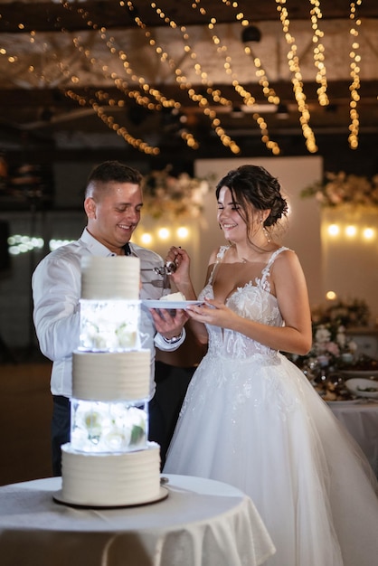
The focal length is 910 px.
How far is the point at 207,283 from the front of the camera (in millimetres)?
3820

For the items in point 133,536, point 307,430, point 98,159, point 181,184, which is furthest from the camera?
point 98,159

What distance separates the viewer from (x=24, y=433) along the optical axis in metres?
8.02

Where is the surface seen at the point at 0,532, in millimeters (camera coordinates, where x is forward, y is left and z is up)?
(2164, 447, -592)

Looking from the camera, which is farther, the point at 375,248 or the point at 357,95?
the point at 375,248

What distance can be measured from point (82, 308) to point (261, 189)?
139cm

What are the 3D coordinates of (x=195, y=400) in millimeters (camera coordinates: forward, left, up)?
(3557, -26, -456)

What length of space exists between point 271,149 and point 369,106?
3.21 metres

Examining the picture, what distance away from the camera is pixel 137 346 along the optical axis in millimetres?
2385

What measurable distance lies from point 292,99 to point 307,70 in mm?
549

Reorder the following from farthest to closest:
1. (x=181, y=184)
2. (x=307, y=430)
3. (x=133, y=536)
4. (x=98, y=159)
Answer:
(x=98, y=159)
(x=181, y=184)
(x=307, y=430)
(x=133, y=536)

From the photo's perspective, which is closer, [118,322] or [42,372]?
[118,322]

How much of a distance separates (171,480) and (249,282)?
1162 millimetres

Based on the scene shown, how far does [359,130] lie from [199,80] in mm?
5594

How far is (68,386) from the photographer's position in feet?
10.6

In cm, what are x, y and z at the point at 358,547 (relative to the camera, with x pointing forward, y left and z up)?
(340, -63, -98)

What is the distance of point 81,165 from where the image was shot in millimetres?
16109

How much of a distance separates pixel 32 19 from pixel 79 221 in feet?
27.0

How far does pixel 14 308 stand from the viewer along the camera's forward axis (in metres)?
16.2

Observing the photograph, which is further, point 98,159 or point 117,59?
point 98,159

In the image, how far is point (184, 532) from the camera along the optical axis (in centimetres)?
214

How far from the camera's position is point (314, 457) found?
335 centimetres

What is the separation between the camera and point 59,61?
977 centimetres
